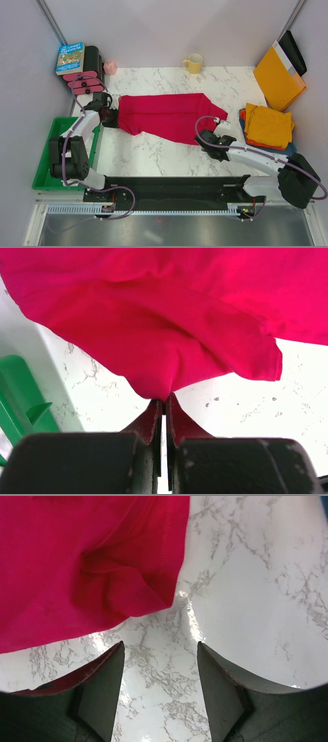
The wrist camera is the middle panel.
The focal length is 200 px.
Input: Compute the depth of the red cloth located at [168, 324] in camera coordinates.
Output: Around 17.2 cm.
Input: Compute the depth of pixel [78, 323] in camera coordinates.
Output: Around 16.0 cm.
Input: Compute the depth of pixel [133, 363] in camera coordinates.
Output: Around 16.9 cm.
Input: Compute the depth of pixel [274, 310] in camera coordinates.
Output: Around 18.1 cm.
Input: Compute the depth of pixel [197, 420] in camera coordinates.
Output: Around 23.0 cm.
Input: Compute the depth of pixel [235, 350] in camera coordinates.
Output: Around 18.2 cm.
